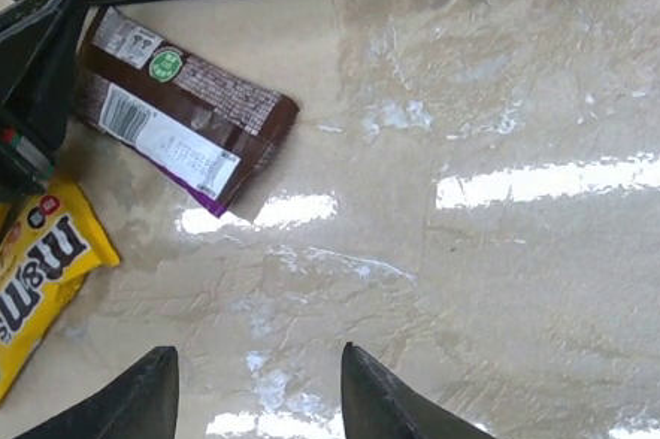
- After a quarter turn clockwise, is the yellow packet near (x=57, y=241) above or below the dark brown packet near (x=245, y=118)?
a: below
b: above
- b
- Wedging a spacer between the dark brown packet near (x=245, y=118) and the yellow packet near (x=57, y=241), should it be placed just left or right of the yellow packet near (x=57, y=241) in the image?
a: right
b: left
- a
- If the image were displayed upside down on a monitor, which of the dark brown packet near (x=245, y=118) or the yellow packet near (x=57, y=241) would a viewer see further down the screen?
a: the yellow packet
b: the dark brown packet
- b
